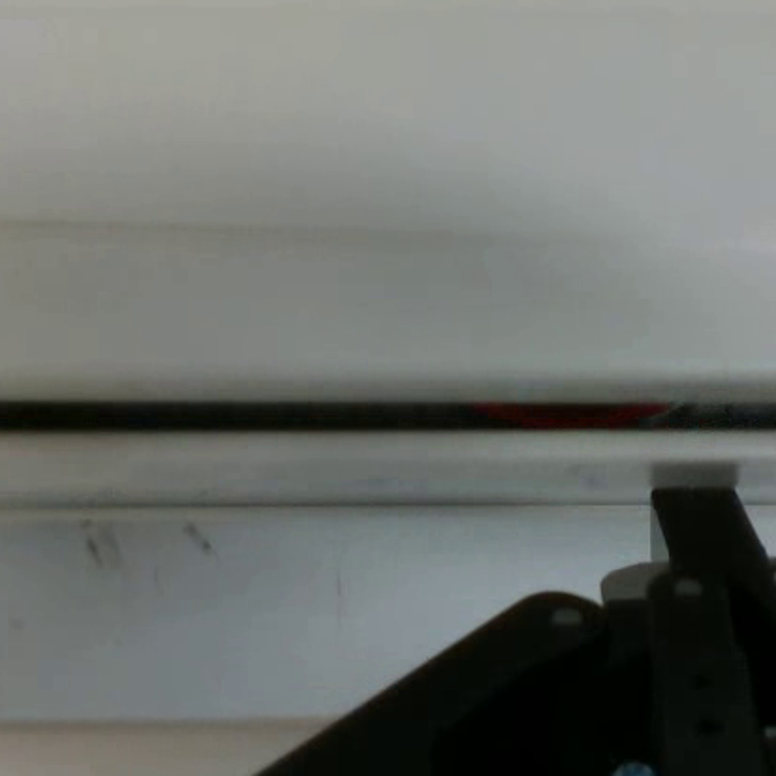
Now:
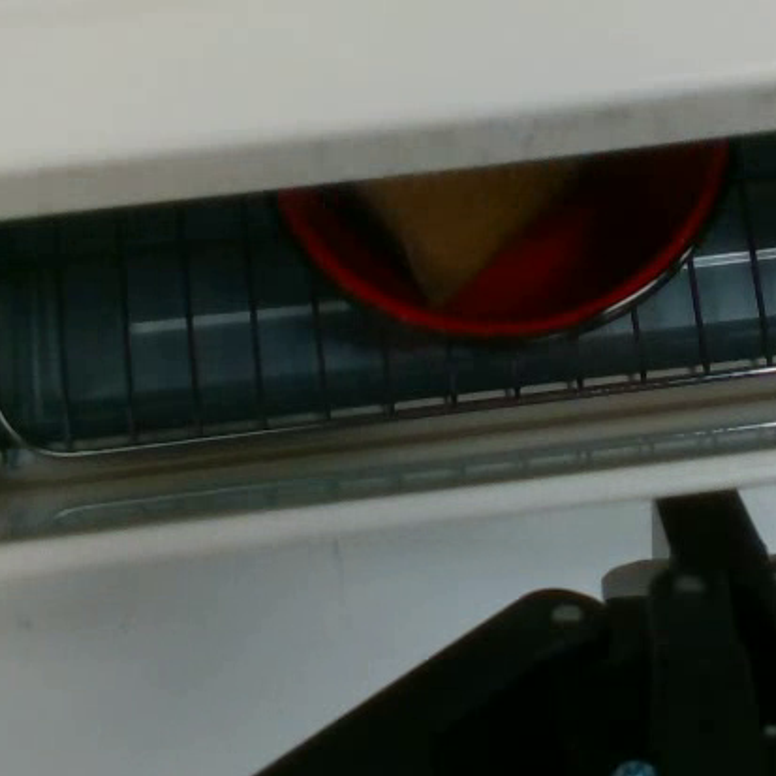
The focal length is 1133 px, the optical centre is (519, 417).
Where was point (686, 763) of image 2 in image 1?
on the gripper
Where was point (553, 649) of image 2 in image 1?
on the gripper
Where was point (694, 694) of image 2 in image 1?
on the gripper
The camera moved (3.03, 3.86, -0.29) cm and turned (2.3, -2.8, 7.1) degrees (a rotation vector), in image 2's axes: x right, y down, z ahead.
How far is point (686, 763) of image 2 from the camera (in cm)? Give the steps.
Same point in image 1: it moves with the camera, so can't triangulate
Depth by eye ≈ 10.6 cm
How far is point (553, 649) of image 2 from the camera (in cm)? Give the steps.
Same point in image 1: it moves with the camera, so can't triangulate
Depth by eye ≈ 13.4 cm
